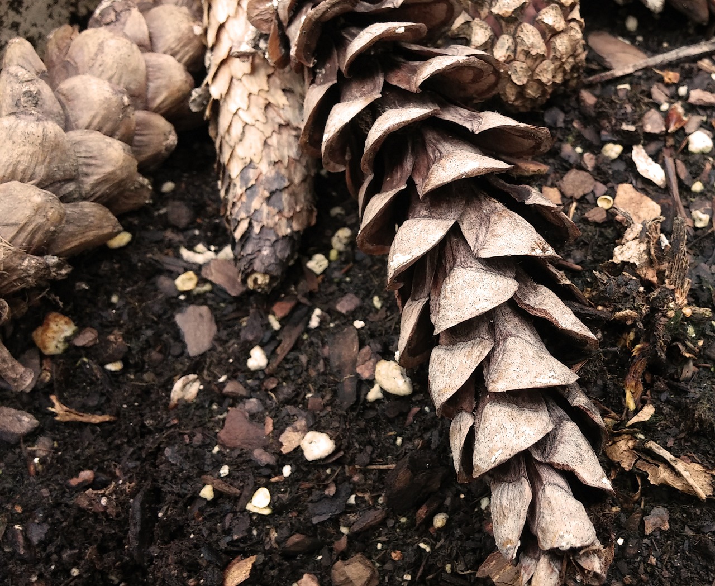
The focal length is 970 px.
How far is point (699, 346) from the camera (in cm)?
21.8
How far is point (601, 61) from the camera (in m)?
0.259
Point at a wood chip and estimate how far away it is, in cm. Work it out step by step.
Position in the image: (75, 414)
Edge pixels: (47, 407), (113, 420)
Span in the image = √((113 - 47)² + (420 - 407)²) = 67 px
Actual span ≈ 1.6 cm
Depth = focal length · actual span / span in the image = 970 · 1.6 / 67 = 23.2 cm
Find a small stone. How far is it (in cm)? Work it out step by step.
Position in the image: (53, 334)
Edge pixels: (41, 351), (67, 317)
Span in the image = √((67 - 41)² + (351 - 317)²) = 43 px
Actual span ≈ 1.1 cm
Depth = focal length · actual span / span in the image = 970 · 1.1 / 43 = 24.8 cm
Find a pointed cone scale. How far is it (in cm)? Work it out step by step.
Position in the image: (510, 505)
Edge pixels: (507, 559), (513, 458)
Span in the image = √((513 - 507)² + (559 - 458)²) = 101 px
Actual span ≈ 1.9 cm
Depth = focal length · actual span / span in the image = 970 · 1.9 / 101 = 18.2 cm
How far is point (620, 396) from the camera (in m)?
0.216
